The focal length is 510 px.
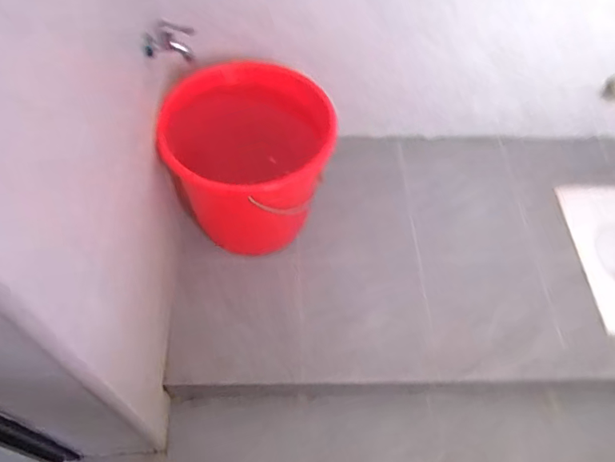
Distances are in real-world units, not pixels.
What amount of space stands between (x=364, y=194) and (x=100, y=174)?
735mm

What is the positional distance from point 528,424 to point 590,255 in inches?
19.66

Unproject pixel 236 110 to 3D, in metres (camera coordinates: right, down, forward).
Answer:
(-0.157, -0.265, 1.126)

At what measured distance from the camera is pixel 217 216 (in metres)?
1.198

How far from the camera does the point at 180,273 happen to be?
1192 mm

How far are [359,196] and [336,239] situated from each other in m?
0.126

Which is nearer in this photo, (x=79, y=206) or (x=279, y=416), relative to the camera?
(x=79, y=206)

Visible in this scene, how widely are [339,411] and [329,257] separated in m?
0.361

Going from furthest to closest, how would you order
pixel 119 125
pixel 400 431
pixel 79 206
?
pixel 400 431, pixel 119 125, pixel 79 206

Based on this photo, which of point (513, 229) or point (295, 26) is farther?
point (513, 229)

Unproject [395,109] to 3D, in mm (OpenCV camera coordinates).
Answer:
(253, -350, 1487)

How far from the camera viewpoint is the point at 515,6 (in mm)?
1275

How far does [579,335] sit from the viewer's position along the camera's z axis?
1.288m

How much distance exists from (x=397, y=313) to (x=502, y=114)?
693mm

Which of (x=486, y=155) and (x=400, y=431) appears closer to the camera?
(x=400, y=431)

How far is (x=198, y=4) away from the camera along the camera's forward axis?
109.3 cm

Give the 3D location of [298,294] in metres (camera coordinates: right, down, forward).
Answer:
(-0.021, 0.152, 1.236)

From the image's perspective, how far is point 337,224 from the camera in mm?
1291

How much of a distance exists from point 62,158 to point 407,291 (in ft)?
2.755

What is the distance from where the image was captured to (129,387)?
2.787 feet

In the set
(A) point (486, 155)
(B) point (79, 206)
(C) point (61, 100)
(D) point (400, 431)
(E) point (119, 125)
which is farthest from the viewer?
(A) point (486, 155)

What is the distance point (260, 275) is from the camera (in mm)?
1248

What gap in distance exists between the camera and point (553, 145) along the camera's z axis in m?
1.551
